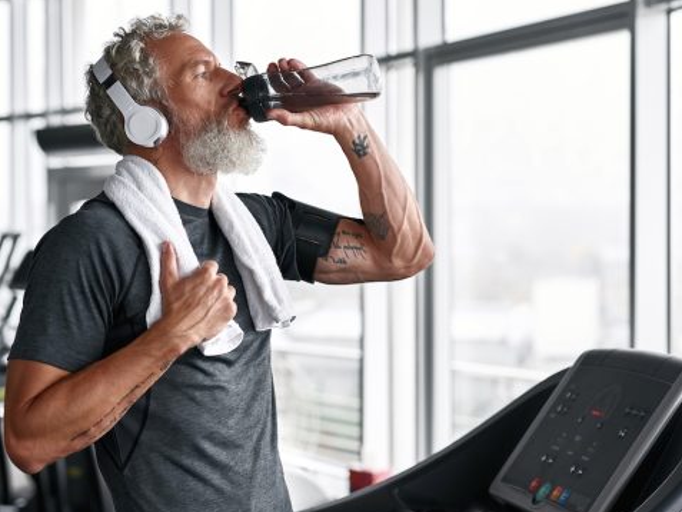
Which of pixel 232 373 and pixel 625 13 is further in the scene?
pixel 625 13

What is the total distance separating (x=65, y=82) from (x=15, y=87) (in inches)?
14.1

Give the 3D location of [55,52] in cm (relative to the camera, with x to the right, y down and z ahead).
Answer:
(-163, -116, 562)

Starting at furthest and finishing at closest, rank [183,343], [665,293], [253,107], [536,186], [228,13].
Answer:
1. [536,186]
2. [228,13]
3. [665,293]
4. [253,107]
5. [183,343]

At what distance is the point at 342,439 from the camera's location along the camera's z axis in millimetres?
6124

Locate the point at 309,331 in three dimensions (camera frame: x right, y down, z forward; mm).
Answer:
(-191, 457, 6010)

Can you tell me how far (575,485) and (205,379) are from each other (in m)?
0.62

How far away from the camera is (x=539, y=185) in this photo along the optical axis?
854 cm

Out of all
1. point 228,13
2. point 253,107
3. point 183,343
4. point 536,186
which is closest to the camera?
point 183,343

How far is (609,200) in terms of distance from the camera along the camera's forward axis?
28.7ft

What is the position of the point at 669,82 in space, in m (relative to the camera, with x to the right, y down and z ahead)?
(0.94, -0.50, 2.83)

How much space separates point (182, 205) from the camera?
144 cm

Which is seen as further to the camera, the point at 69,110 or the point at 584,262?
the point at 584,262

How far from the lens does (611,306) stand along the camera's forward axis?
8848 mm

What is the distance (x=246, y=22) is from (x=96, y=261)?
371 centimetres

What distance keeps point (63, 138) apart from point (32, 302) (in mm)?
2903

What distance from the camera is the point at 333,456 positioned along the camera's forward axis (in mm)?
5288

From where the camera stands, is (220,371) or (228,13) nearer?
(220,371)

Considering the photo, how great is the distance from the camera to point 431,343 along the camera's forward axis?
383cm

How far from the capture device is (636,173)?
2852mm

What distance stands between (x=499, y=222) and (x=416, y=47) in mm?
4153

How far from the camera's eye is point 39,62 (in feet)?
18.9

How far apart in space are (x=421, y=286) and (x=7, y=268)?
2082mm
